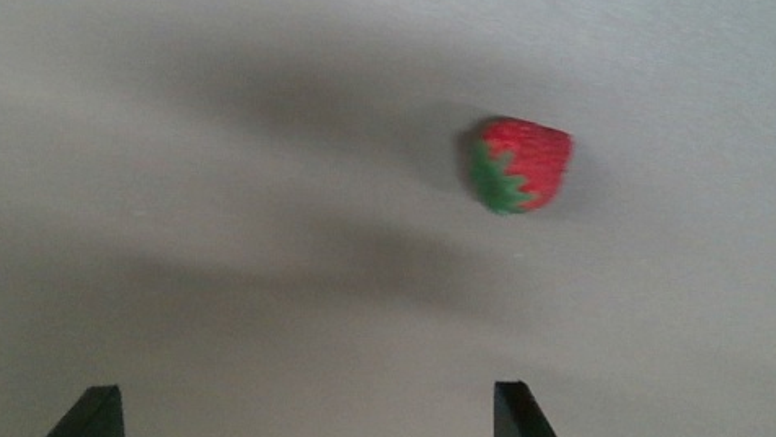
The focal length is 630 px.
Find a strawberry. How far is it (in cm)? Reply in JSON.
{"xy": [519, 157], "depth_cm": 20.5}
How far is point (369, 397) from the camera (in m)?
0.26
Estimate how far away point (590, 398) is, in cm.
24.4
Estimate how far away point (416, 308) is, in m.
0.24
